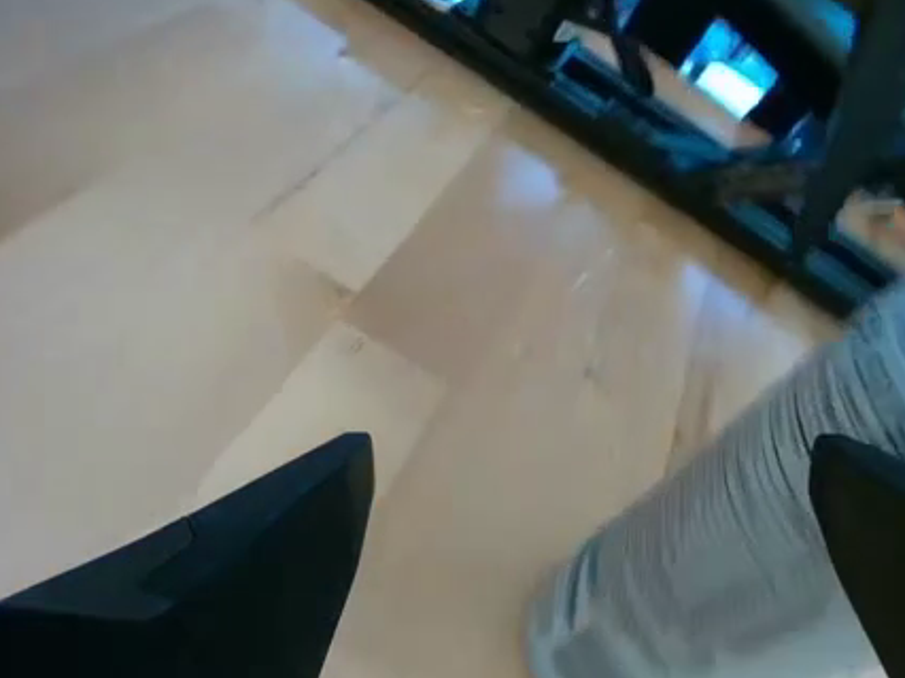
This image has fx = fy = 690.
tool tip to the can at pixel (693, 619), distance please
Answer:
67 millimeters
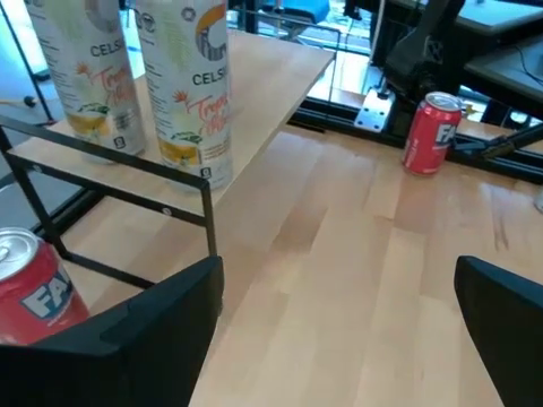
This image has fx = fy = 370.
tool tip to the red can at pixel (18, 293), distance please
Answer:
270 millimeters
